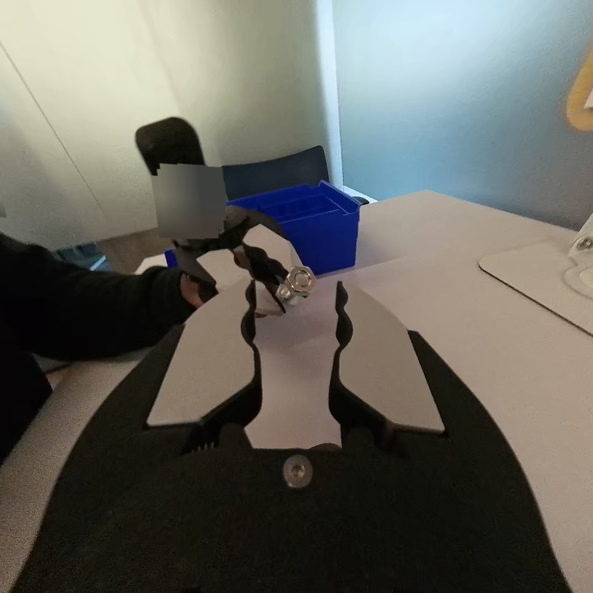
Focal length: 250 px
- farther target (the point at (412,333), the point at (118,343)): The point at (118,343).
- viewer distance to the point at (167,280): 11.4 inches.
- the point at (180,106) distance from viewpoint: 40.4 inches.
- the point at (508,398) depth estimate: 7.9 inches.
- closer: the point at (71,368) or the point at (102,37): The point at (71,368).
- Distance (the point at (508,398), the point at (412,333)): 7.2 inches.
